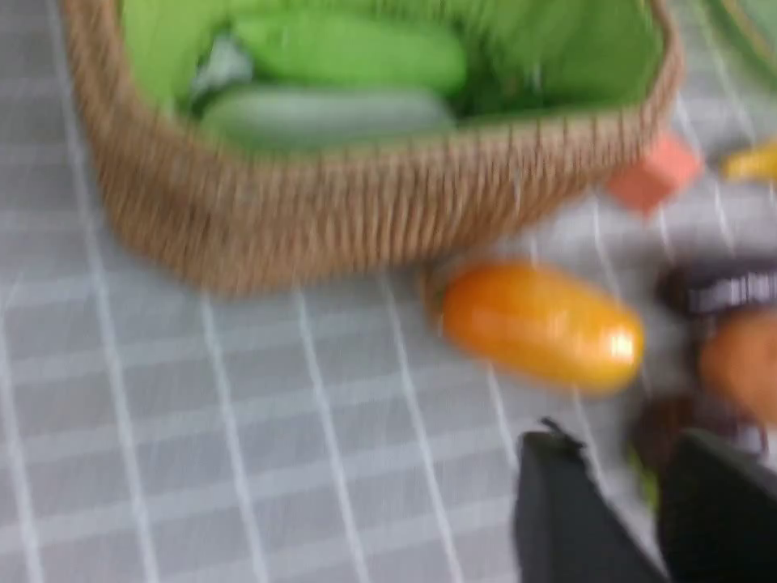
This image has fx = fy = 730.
Prompt: Is the fruit at [525, 317] small enough across to fit a 5 inches opening? True or false?
Response: true

Prompt: Say the depth of the fruit at [525, 317]. (in inches) Just the number.
Response: 13.8

Prompt: Give an estimate of the overall length of the fruit at [525, 317]. (in inches) Just the number.
Response: 4.0

